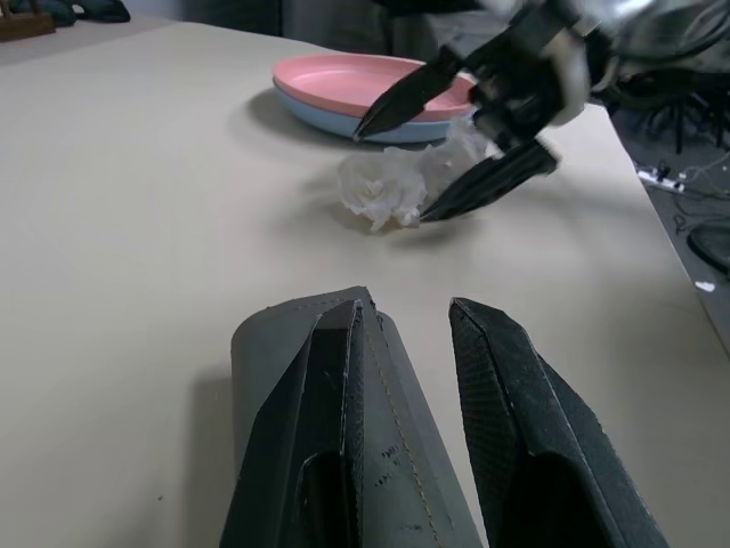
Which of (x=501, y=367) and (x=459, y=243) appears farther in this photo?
(x=459, y=243)

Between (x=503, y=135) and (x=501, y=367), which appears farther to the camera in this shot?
(x=503, y=135)

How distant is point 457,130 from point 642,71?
0.373ft

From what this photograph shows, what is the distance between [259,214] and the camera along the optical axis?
276mm

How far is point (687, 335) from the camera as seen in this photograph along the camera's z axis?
0.23m

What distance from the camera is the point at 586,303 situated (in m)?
0.24

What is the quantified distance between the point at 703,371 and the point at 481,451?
19.8cm

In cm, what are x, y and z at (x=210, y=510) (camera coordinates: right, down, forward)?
(-4.8, 7.4, 13.9)

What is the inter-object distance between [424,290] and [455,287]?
0.056 feet

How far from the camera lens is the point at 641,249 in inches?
11.41

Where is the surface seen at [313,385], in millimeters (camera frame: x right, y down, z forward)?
(-8, 17, 70)

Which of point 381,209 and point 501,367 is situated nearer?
point 501,367

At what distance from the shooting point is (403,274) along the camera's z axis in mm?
242

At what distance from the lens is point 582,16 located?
226 millimetres

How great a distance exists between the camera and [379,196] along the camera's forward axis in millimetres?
273

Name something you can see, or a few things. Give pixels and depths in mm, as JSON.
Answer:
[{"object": "light blue plate", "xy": [331, 120], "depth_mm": 354}, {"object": "crumpled paper", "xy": [394, 190], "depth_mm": 272}]

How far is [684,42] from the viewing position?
255mm

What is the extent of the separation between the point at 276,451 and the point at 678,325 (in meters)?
0.25
